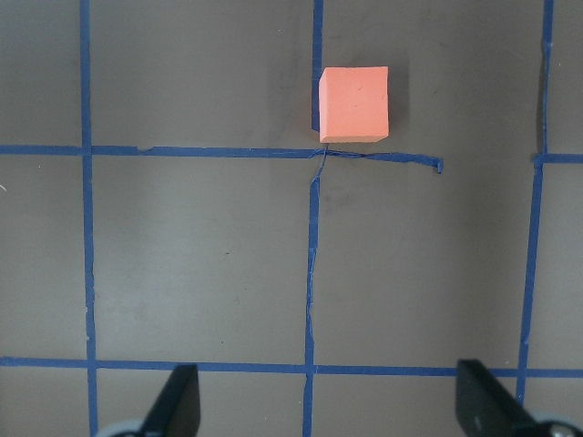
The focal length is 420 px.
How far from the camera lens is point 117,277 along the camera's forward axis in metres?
0.466

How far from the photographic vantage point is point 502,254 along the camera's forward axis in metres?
0.459

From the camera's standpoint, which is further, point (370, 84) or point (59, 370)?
point (59, 370)

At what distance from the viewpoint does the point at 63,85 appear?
0.445 metres

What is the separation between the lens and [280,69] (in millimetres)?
442

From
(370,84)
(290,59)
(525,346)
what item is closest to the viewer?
(370,84)

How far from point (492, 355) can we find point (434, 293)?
98mm

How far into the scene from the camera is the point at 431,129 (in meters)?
0.447

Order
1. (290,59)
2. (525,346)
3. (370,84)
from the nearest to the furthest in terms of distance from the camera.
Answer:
(370,84) → (290,59) → (525,346)

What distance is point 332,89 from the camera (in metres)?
0.384

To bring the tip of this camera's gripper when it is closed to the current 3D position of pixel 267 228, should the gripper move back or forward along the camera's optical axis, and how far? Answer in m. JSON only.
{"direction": "forward", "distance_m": 0.299}

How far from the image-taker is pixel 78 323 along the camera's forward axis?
0.472 meters

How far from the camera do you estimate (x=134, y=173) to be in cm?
45.4

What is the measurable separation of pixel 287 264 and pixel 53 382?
0.300 meters

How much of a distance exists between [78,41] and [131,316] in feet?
0.981

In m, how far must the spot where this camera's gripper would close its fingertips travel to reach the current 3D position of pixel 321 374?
0.336

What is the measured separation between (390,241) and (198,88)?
0.859ft

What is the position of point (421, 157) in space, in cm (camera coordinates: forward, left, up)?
(44.9, -13.7, 6.6)

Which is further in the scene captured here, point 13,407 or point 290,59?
point 13,407

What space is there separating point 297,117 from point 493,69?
210 mm

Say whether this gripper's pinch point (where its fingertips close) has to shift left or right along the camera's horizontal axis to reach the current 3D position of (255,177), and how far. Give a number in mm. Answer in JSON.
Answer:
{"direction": "left", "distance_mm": 52}

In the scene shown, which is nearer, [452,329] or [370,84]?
[370,84]

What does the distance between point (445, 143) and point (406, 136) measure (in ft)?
0.139

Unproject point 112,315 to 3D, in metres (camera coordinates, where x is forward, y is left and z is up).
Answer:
(0.471, 0.201, -0.106)

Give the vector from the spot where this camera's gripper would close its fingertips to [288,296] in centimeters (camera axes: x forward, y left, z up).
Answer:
(30.6, 1.7, -2.6)

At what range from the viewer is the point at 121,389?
0.479 m

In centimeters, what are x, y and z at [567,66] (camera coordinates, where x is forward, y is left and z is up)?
(43.8, -28.7, 16.1)
